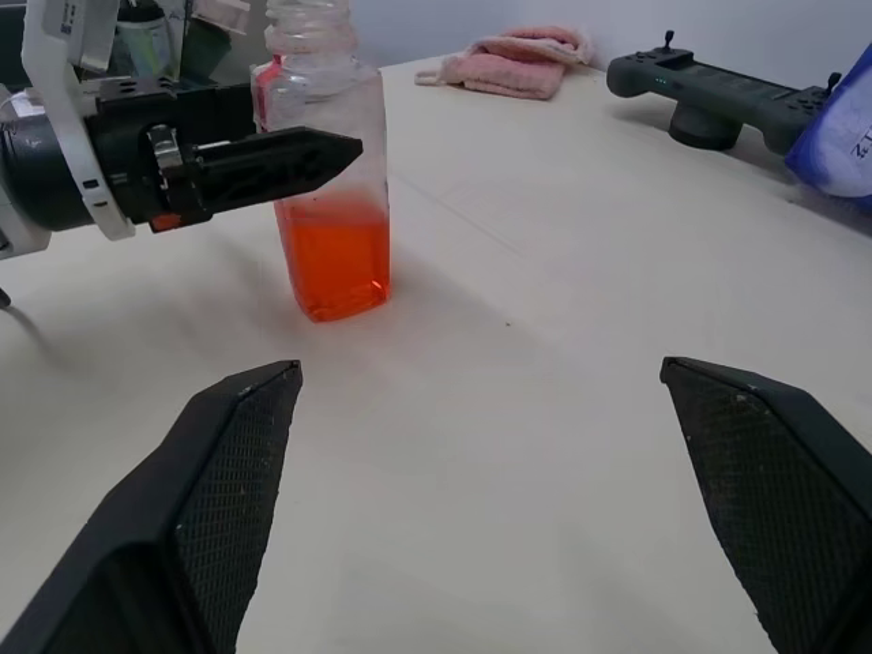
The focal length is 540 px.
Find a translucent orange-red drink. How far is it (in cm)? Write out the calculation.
Pixel: (337, 230)
Opposite edges: (287, 263), (388, 246)
Size in the image = √((388 − 287)² + (263 − 246)²) = 102 px
Real size ≈ 5.5 cm
Depth = focal length × real size ÷ size in the image = 540 × 5.5 ÷ 102 = 29.1 cm
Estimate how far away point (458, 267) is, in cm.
34.9
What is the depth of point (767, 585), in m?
0.072
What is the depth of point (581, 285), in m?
0.336
